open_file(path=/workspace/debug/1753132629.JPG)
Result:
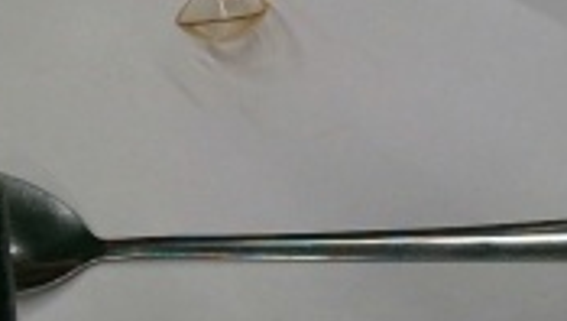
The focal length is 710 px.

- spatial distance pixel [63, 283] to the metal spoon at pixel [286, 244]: 2 in
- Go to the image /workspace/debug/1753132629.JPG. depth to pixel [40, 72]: 8 in
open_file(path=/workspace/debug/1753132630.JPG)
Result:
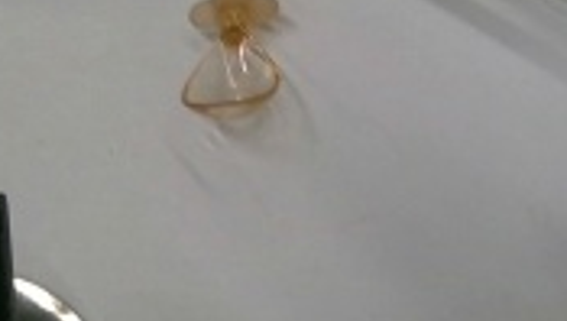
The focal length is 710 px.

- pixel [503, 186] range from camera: 7 in
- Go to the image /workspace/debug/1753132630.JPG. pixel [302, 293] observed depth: 6 in
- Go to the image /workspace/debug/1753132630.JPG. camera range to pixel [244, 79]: 8 in
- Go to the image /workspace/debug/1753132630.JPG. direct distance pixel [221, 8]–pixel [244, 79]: 1 in
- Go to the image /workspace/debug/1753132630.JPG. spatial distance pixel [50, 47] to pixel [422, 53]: 5 in
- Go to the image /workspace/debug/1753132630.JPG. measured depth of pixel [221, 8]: 9 in
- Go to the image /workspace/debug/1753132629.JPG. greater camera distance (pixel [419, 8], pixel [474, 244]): Pixel [419, 8]
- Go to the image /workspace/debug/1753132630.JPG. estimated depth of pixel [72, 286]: 7 in
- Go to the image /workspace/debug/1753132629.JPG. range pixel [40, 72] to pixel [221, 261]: 4 in
